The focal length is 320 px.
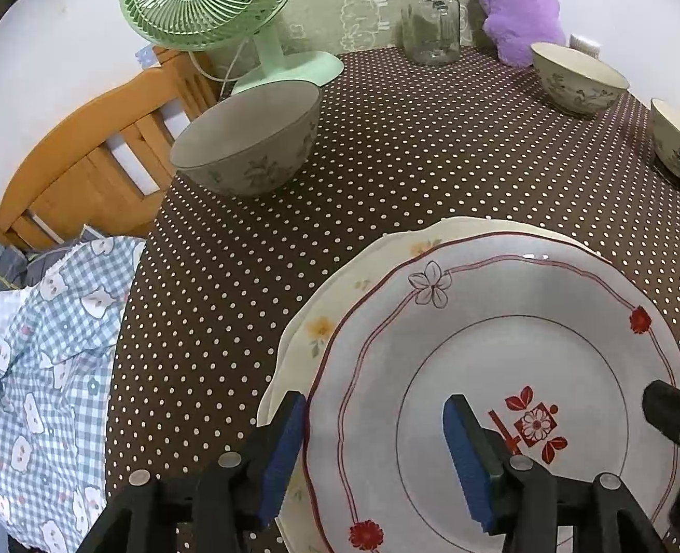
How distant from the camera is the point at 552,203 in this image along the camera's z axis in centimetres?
20.1

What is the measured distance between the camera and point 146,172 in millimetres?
605

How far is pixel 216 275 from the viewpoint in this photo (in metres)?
0.226

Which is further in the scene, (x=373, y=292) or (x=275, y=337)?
(x=275, y=337)

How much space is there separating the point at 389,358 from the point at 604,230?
200 mm

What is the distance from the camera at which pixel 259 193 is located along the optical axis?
236 mm

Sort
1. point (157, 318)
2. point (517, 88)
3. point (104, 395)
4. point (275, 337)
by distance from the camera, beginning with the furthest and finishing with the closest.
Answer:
point (104, 395)
point (517, 88)
point (157, 318)
point (275, 337)

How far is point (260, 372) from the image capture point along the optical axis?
17.8 cm

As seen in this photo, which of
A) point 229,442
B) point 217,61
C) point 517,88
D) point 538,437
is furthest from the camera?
point 217,61

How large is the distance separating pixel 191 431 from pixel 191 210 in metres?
0.202

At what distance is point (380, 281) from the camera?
138mm

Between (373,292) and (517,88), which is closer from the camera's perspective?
(373,292)

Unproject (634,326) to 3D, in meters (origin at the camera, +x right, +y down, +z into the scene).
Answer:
(0.133, 0.018, 0.098)

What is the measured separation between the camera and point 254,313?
20.0 cm

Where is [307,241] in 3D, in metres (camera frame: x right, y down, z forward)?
(-0.023, -0.025, 0.224)

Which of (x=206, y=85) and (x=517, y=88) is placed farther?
(x=206, y=85)

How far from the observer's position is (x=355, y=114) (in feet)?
1.026

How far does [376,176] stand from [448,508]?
229 mm

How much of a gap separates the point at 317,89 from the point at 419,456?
246 mm

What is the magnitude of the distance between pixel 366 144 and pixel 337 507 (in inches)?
10.84

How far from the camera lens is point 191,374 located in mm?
187

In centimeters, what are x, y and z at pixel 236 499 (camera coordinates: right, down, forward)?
(-2.6, 5.2, 6.0)

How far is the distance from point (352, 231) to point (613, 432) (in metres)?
0.198
